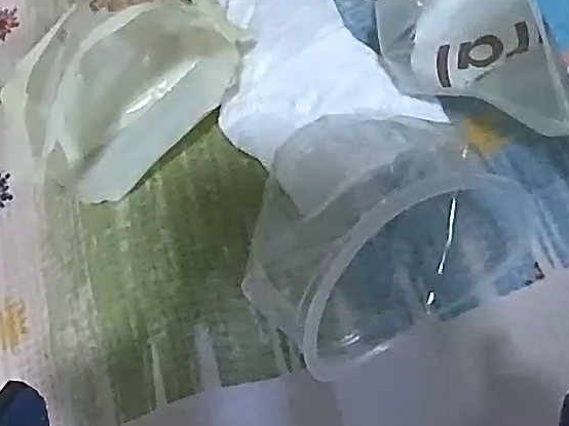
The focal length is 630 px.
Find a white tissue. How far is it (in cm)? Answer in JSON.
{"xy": [303, 72], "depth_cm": 20.8}
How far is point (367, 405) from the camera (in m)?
0.176
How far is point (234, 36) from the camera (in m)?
0.226
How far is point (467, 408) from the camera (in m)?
0.169
